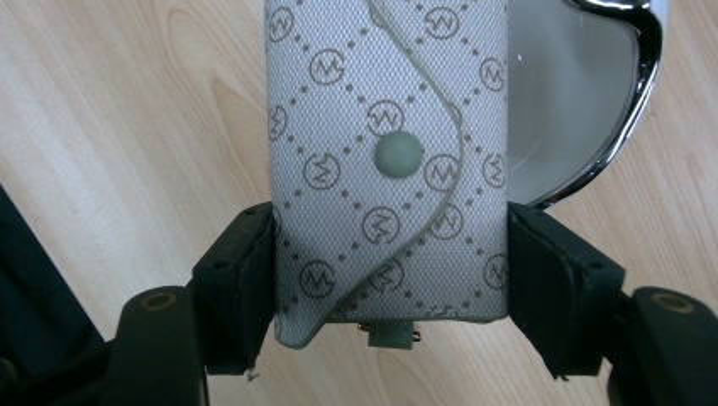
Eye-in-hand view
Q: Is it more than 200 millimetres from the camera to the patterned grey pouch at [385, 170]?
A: No
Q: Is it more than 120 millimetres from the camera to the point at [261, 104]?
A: Yes
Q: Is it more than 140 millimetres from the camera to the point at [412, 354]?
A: Yes
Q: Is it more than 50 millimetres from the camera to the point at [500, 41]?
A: Yes
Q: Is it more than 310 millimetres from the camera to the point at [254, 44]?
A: No
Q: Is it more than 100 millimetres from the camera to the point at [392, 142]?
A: No
